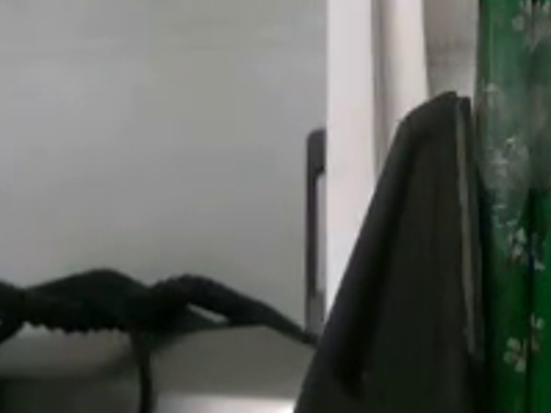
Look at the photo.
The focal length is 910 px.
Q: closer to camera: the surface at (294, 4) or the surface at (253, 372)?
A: Between the surface at (294, 4) and the surface at (253, 372), the lens is nearest to the surface at (253, 372).
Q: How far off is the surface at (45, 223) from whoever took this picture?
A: The camera is separated from the surface at (45, 223) by 0.999 metres.
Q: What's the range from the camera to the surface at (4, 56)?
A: In this image, the depth of the surface at (4, 56) is roughly 1.109 metres.
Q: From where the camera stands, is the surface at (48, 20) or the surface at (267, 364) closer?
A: Looking at the surface at (48, 20) and the surface at (267, 364), the camera sits closer to the surface at (267, 364).
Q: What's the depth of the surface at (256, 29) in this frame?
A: Seen from the camera, the surface at (256, 29) lies at a depth of 1.035 metres.
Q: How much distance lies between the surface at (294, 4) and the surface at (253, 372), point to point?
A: The direct distance between the surface at (294, 4) and the surface at (253, 372) works out to 0.530 metres.
